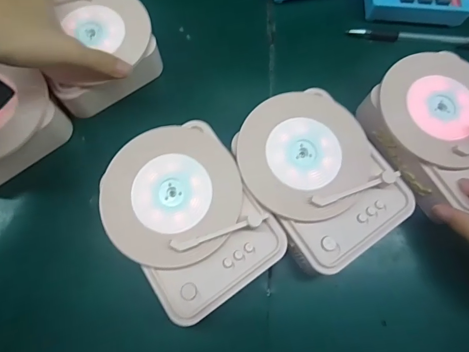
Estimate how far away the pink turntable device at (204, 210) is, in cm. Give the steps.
Endpoints: (129, 141), (241, 290)
Actual size ≈ 14.5 cm
Apparent size = √((241 - 129)² + (290 - 141)²) = 186 px
Focal length ≈ 370 px
Depth = focal length · actual size / apparent size = 370 · 14.5 / 186 = 28.8 cm
